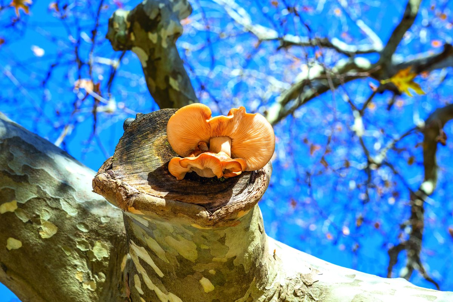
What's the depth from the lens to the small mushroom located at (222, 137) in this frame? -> Its depth is about 62.8 cm.
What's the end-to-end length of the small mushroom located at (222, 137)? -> 11.4 cm end to end.
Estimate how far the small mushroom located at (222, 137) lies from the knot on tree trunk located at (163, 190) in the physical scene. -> That's roughly 8.3 cm.
